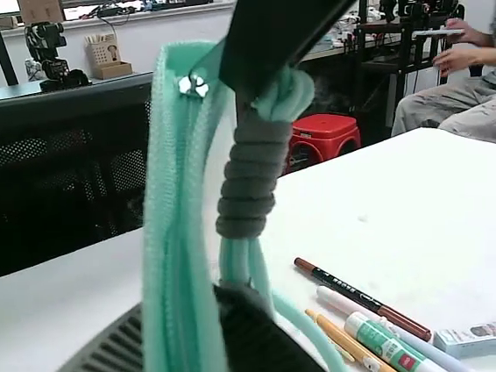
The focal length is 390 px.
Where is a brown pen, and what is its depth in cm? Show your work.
Location: (347, 294)
Edges: (294, 262), (430, 337)
Apparent span = √((430 - 294)² + (337 - 262)²) = 155 px
True span ≈ 14.7 cm
Distance = focal length · true span / apparent span = 390 · 14.7 / 155 = 37.0 cm
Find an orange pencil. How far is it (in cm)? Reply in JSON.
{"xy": [356, 350], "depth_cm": 30.8}
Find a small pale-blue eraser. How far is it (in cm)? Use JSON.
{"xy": [469, 337], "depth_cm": 29.9}
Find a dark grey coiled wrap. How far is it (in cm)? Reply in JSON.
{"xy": [246, 184], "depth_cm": 11.7}
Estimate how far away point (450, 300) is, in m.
0.358
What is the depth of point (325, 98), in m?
2.670
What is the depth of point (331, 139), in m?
2.109
